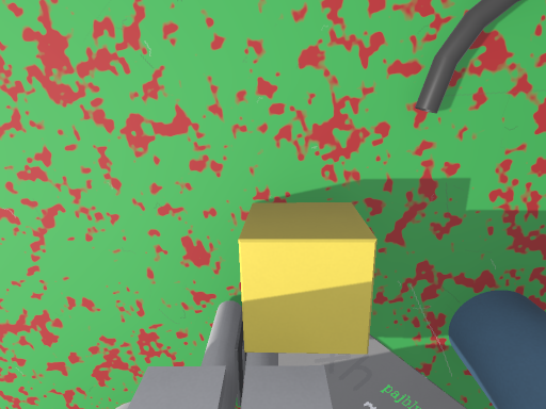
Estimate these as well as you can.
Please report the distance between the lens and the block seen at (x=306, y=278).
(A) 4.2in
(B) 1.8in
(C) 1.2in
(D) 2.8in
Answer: D
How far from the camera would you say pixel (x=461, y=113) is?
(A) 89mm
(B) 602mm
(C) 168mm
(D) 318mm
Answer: A
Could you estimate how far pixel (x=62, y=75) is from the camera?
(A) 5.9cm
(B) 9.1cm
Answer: B
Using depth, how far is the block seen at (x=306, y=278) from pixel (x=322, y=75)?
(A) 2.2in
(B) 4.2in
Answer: A
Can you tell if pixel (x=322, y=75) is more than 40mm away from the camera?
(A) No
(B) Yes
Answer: B
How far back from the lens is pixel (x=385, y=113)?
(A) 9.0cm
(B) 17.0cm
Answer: A
